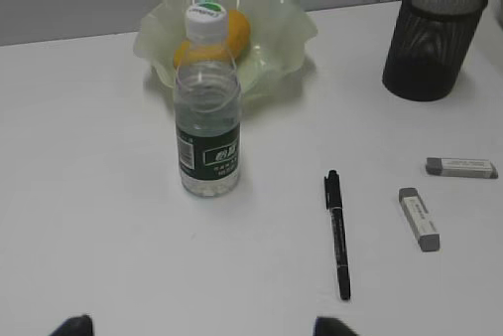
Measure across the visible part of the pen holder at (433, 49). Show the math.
Real size ≈ 7.6 cm
Edges: (393, 33), (465, 55)
Size in the image = √((465 − 393)² + (55 − 33)²) = 75 px
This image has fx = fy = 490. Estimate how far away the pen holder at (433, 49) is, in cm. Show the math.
Depth = focal length × real size / size in the image = 490 × 7.6 / 75 = 49.7 cm
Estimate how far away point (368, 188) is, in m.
0.473
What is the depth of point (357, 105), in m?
0.554
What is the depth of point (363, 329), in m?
0.378
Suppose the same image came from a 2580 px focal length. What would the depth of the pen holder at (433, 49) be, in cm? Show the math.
Depth = focal length × real size / size in the image = 2580 × 7.6 / 75 = 261.4 cm
